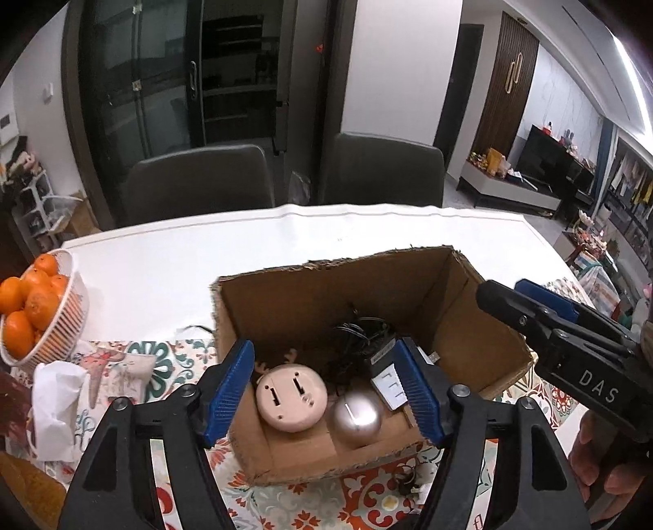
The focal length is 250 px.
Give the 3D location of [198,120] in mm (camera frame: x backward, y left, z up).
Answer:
(-995, 648, 811)

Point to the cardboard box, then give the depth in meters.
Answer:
[481,325], 0.209 meters

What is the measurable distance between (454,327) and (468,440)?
225mm

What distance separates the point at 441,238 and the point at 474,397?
0.495 m

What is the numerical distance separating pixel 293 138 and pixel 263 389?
4.809ft

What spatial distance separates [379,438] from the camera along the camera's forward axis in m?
0.228

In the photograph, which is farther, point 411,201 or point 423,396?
point 411,201

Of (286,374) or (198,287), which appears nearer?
(286,374)

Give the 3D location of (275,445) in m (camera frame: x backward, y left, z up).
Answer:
(-0.217, 0.050, -0.177)

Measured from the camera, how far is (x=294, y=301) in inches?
8.54

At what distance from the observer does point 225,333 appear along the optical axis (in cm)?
16.4

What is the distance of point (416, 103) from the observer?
1057mm

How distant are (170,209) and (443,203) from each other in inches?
90.31

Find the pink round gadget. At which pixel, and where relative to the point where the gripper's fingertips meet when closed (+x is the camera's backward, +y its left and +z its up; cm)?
[291,403], offset (-8.5, 3.0, -8.5)

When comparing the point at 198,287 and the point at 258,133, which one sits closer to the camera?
the point at 198,287

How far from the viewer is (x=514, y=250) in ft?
1.667

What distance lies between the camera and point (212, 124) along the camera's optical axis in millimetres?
2404

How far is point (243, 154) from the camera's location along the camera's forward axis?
19.14 inches

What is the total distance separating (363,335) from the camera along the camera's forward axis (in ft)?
0.683
